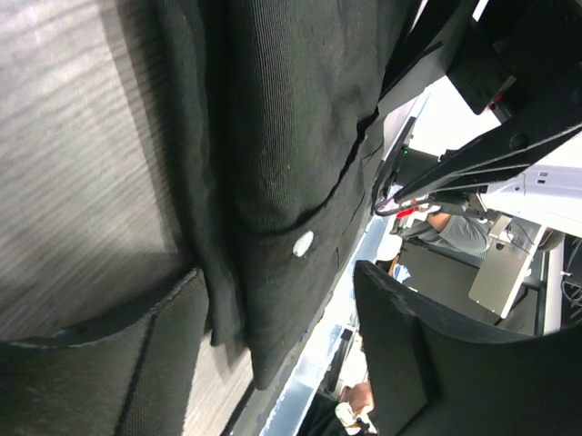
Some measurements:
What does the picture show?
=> A robot gripper's view of dark fabric lying on a grey table, with other equipment and people in the background.
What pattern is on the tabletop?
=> Streaky wood grain
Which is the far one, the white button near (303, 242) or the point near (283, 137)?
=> the white button
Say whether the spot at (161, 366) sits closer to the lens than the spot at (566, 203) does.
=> yes
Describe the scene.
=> A dark piece of fabric with a small white spot lies on a grey tabletop, with two black gripper fingers at the bottom of the view. Black and white robotic equipment reaches in from the upper right. Beyond the table is a cluttered room with people partly visible.
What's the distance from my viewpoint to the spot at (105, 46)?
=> about 76 mm
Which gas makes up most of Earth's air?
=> Nitrogen
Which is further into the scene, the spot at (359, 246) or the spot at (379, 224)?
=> the spot at (379, 224)
